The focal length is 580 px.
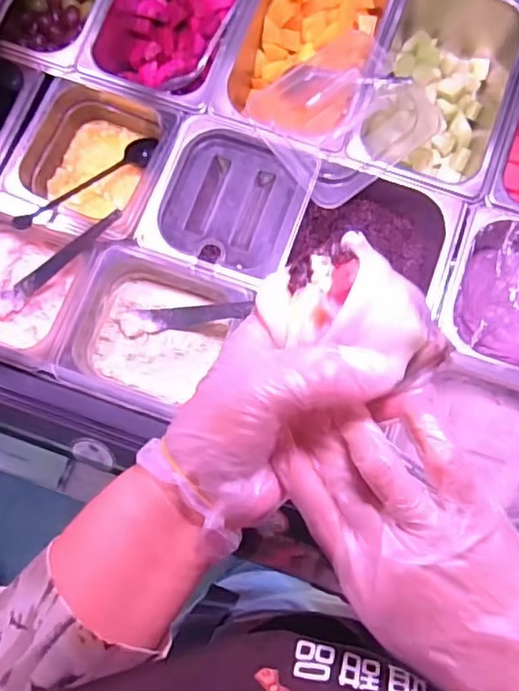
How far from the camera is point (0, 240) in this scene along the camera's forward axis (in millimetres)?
677

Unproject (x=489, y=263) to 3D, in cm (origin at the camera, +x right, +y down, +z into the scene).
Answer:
(25.4, -9.1, 62.9)

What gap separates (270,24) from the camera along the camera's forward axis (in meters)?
0.70

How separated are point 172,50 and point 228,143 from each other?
211 millimetres

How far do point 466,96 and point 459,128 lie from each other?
0.04m

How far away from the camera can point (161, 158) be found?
0.65 m

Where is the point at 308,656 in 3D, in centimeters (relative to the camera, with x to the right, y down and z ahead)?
(2.6, 16.0, 30.1)

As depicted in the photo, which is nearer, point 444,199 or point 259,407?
point 259,407

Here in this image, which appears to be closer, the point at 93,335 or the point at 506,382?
the point at 506,382

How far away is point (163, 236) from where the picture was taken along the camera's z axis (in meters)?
0.64

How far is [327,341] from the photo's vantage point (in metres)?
0.29

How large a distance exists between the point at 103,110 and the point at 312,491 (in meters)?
0.61

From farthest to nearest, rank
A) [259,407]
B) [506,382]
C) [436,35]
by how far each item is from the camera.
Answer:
[436,35], [506,382], [259,407]

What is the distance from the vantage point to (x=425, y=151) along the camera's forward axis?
68.6cm

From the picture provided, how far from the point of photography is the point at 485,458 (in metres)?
0.59

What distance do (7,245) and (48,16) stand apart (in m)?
0.33

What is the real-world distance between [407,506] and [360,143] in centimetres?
47.6

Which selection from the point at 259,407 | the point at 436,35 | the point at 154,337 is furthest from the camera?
the point at 436,35

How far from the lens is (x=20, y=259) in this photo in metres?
0.67

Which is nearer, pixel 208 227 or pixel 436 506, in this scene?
pixel 436 506

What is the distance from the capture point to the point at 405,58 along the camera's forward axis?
0.70 meters

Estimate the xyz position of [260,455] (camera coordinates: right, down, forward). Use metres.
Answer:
(0.001, 0.052, 0.277)

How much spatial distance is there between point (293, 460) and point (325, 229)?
44.4 centimetres
